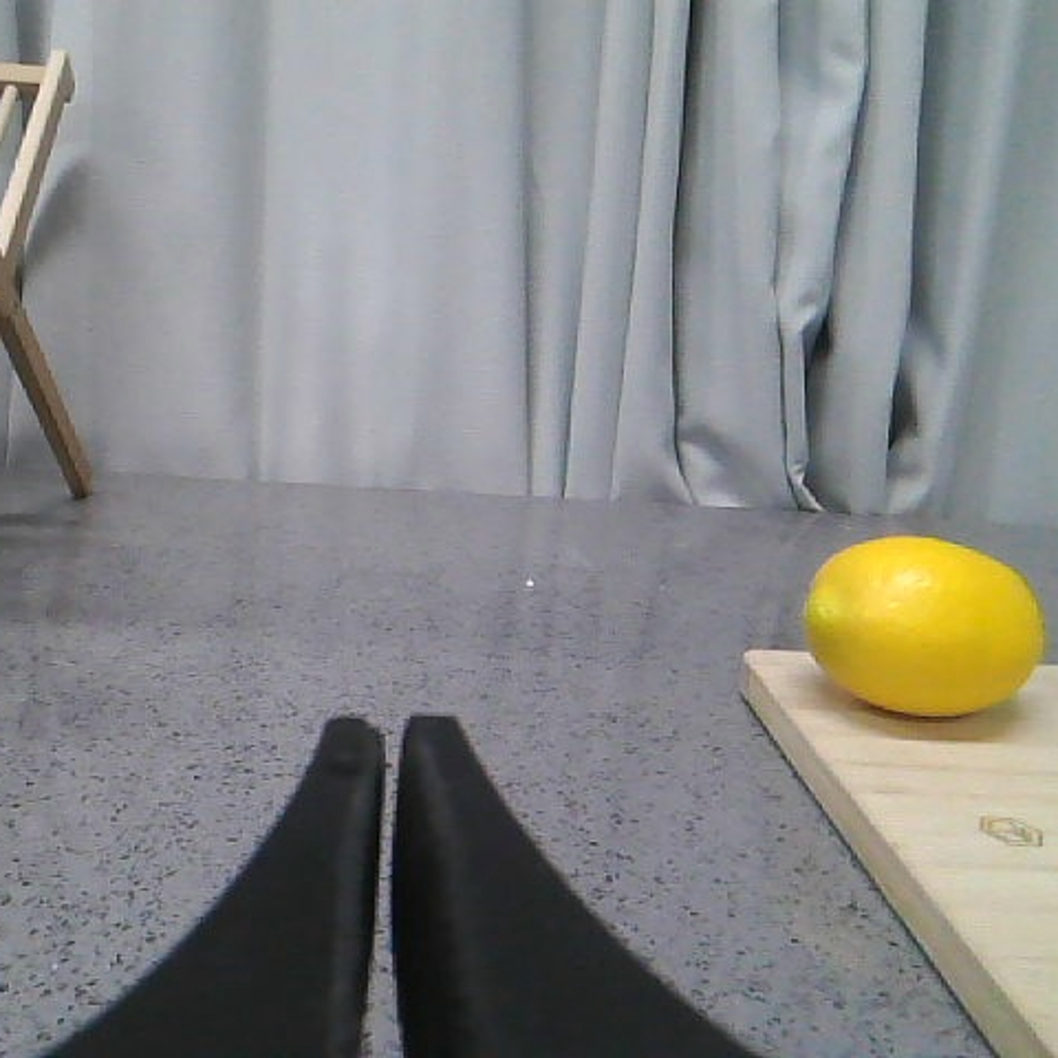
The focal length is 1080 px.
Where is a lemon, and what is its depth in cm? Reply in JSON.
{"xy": [918, 622], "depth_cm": 36.6}
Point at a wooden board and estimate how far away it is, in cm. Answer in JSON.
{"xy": [968, 814], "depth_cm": 33.4}
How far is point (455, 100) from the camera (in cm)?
71.5
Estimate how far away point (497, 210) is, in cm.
73.8
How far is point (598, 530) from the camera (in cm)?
69.9
